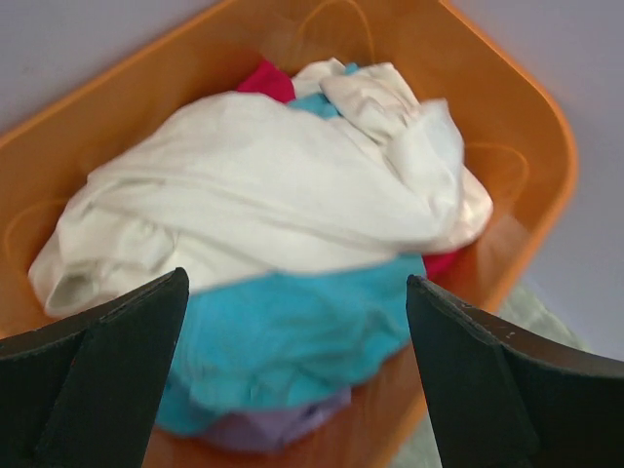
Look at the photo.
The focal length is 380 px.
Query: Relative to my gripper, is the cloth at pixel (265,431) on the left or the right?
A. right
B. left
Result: B.
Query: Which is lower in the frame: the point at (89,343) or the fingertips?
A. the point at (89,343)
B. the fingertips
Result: A.
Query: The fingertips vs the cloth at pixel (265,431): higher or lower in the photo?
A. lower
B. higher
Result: B.
